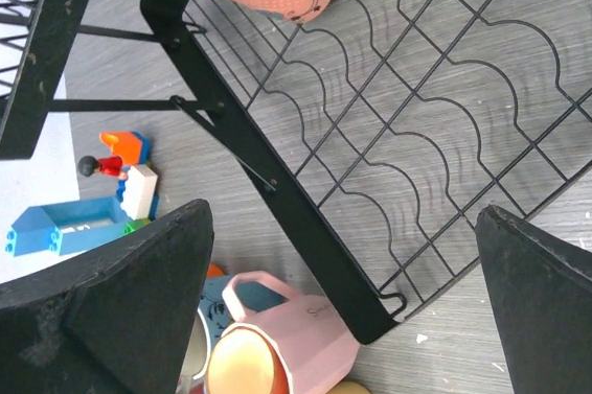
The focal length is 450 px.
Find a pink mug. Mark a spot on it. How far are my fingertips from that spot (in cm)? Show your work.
Where the fingertips would meet: pixel (343, 215), depth ~ 14.9 cm
Pink mug: pixel (300, 326), depth ~ 35.0 cm
Forward = object depth - fingertip depth = 35.0 - 14.9 = 20.1 cm
Right of the fingertips ~ -3.7 cm
Down from the fingertips ~ 11.1 cm
Distance = sqrt(forward**2 + right**2 + down**2) = sqrt(20.1**2 + (-3.7)**2 + 11.1**2) = 23.3 cm
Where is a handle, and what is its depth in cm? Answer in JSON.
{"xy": [260, 277], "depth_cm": 39.5}
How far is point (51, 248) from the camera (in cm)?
51.7
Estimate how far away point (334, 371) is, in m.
0.360
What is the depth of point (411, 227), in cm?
37.2
